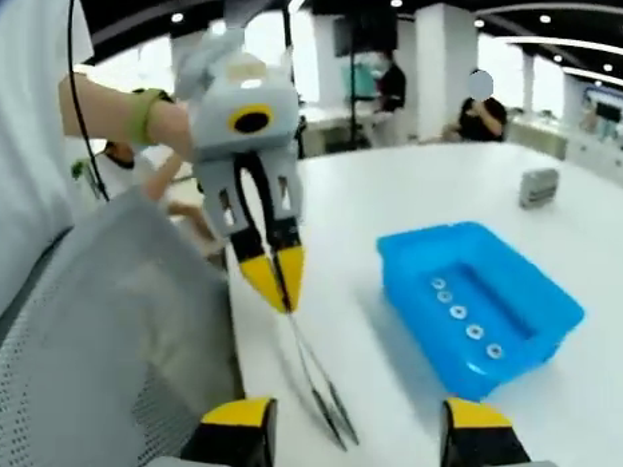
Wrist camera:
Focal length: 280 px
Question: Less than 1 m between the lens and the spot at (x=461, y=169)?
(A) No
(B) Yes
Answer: B

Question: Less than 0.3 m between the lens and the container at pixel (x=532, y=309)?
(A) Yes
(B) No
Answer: A

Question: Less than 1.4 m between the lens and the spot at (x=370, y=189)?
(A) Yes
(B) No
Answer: A

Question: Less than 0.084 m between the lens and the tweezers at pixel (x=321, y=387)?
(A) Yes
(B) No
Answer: B

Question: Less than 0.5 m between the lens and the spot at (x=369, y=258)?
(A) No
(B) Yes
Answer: B

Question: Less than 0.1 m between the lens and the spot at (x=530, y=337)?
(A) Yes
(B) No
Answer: B

